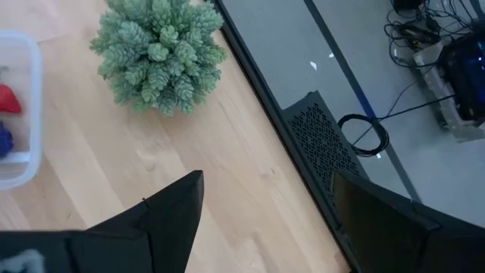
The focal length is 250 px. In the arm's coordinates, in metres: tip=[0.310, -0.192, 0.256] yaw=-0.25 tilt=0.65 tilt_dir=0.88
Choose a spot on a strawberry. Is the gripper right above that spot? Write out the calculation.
Strawberry: at (9, 102)
Going straight down, the gripper lands at: (193, 188)
Offset right in the picture ≈ -0.223 m
Offset up in the picture ≈ 0.096 m
Picture right, in the arm's axes = (cos(yaw), sin(yaw)) = (cos(-0.25), sin(-0.25)) = (0.969, -0.247)
Picture up, in the arm's axes = (-sin(yaw), cos(yaw)) = (0.247, 0.969)
Move = offset right × picture right + offset up × picture up = -0.223 × (0.969, -0.247) + 0.096 × (0.247, 0.969) = (-0.192, 0.148) m
New position = tip + move = (0.310, -0.192) + (-0.192, 0.148) = (0.118, -0.044) m
Distance to move = √((-0.192)² + 0.148²) = 0.242 m
Lined up (within 0.02 m)? 0.242 ≥ 0.02, so no
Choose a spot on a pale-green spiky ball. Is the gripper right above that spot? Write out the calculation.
Pale-green spiky ball: at (155, 45)
Going straight down, the gripper lands at: (193, 188)
Offset right in the picture ≈ -0.061 m
Offset up in the picture ≈ 0.134 m
Picture right, in the arm's axes = (cos(yaw), sin(yaw)) = (cos(-0.25), sin(-0.25)) = (0.969, -0.247)
Picture up, in the arm's axes = (-sin(yaw), cos(yaw)) = (0.247, 0.969)
Move = offset right × picture right + offset up × picture up = -0.061 × (0.969, -0.247) + 0.134 × (0.247, 0.969) = (-0.026, 0.145) m
New position = tip + move = (0.310, -0.192) + (-0.026, 0.145) = (0.284, -0.047) m
Distance to move = √((-0.026)² + 0.145²) = 0.147 m
Lined up (within 0.02 m)? 0.147 ≥ 0.02, so no
